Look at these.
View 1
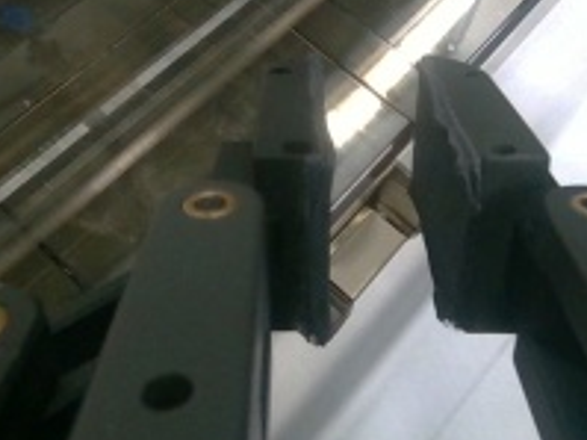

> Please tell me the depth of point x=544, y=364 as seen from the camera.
7.8 cm
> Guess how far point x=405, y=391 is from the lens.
18.8 cm
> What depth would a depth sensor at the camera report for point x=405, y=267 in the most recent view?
20.1 cm
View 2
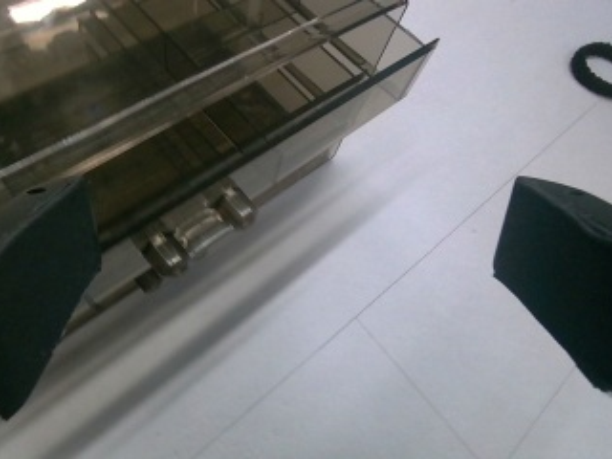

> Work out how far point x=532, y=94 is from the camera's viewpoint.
31.5 cm
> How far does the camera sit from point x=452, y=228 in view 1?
9.2 cm
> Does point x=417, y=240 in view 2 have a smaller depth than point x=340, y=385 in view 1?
no
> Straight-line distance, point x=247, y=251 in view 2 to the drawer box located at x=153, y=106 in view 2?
11.0 cm
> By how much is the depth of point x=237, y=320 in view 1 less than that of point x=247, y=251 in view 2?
15.0 cm
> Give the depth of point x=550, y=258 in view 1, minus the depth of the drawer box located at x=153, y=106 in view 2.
-4.1 cm
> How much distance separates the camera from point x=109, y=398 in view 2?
17.0 cm
